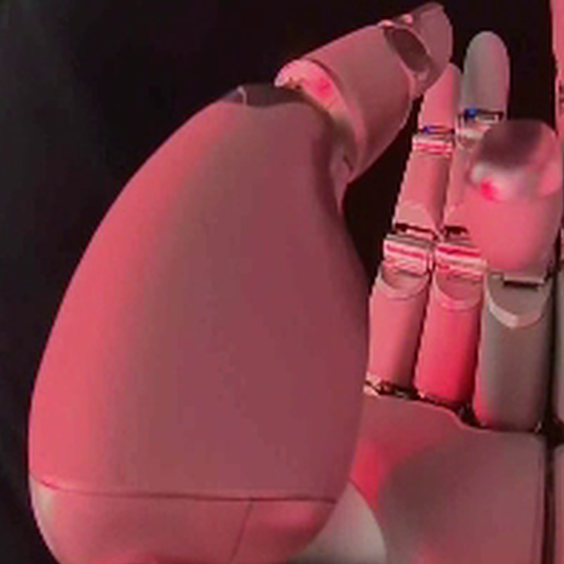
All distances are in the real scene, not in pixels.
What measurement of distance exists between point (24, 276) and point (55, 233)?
129 mm

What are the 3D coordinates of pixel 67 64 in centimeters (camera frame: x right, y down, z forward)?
(-51.0, -36.8, 76.3)

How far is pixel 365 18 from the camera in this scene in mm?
531

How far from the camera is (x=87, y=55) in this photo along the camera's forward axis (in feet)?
2.433

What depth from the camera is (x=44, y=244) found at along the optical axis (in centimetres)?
75.1

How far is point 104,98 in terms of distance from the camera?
2.331ft

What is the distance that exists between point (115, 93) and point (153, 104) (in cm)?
10.8

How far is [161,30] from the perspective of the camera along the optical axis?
0.671 m

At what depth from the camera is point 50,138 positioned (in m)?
0.764

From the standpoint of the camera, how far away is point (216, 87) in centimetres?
61.7

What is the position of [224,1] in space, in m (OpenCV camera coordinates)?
(-0.116, -0.401, 0.624)

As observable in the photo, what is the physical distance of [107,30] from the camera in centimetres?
72.6

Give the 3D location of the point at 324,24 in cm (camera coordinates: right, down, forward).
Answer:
(6.3, -32.6, 55.3)

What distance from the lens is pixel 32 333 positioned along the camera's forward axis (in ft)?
2.476
